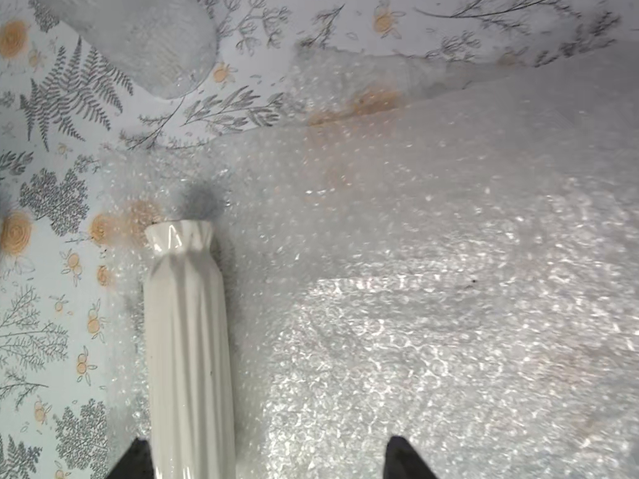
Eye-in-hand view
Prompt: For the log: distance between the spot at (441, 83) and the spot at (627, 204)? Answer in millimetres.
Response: The distance is about 136 millimetres.

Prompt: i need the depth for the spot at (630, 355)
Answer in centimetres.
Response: 26.5 centimetres from the camera.

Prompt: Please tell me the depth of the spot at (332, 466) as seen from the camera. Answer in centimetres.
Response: Depth: 31.2 centimetres.

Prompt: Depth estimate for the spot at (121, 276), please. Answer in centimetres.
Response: Roughly 35.1 centimetres.

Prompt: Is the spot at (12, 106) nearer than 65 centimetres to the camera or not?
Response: yes

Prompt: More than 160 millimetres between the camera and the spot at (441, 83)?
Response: yes

